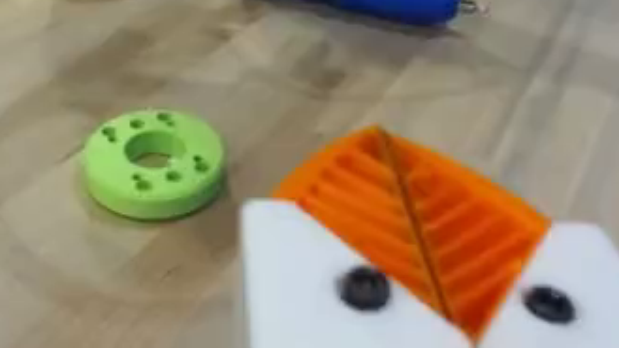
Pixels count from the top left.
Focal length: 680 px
Please determine whether the surface at (539, 110) is closer to the camera than the surface at (126, 151). (Y/N) Answer: N
Depth-wise, the surface at (64, 337) or the surface at (17, 17): which comes first? Tell me briefly. Answer: The surface at (64, 337), by the look of it.
Which is farther away in this picture, the surface at (414, 117) or the surface at (384, 23)? Tell me briefly. Answer: Looks like the surface at (384, 23).
I'd like to know the distance between the surface at (384, 23) and the surface at (17, 17). Use cm. Tell me briefly. Answer: 32.6 centimeters or so.
